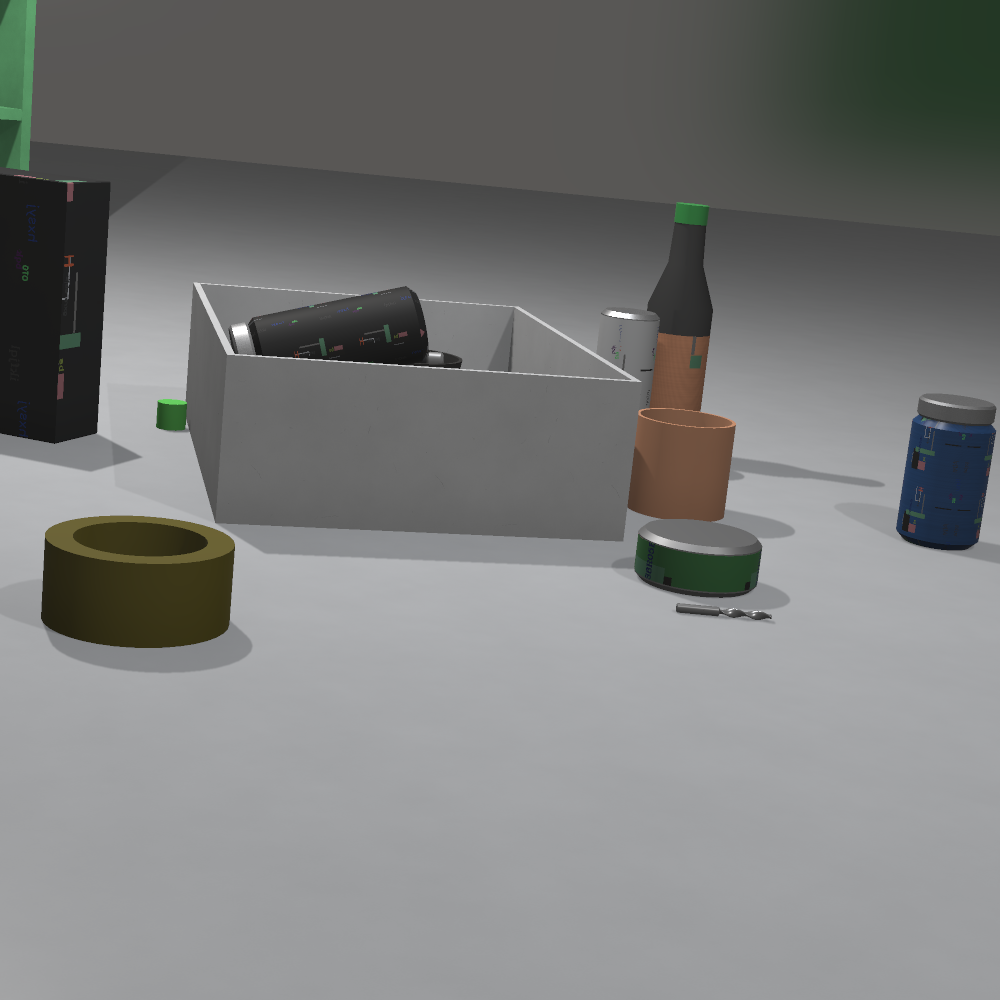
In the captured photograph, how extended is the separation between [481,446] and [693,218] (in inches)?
17.33

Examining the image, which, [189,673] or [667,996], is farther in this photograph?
[189,673]

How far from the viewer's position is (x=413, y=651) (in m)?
1.066

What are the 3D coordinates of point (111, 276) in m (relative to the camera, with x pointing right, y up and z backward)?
(-0.547, 0.315, -2.622)

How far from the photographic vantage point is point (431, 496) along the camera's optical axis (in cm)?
133.9

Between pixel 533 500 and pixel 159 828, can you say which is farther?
pixel 533 500

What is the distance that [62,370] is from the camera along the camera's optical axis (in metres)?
1.502

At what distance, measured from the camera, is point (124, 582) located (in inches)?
39.86

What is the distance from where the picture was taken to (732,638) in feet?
3.798

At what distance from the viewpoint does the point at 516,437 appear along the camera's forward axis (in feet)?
4.404

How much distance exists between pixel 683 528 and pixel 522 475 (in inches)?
5.26

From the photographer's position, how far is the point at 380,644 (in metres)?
1.072

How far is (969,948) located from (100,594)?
0.501 metres

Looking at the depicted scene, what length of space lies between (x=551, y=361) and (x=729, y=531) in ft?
1.136

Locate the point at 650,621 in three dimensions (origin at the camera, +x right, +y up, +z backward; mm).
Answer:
(95, -77, -1176)

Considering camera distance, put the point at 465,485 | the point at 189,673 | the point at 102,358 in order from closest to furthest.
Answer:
1. the point at 189,673
2. the point at 465,485
3. the point at 102,358

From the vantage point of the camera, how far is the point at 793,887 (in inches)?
31.32
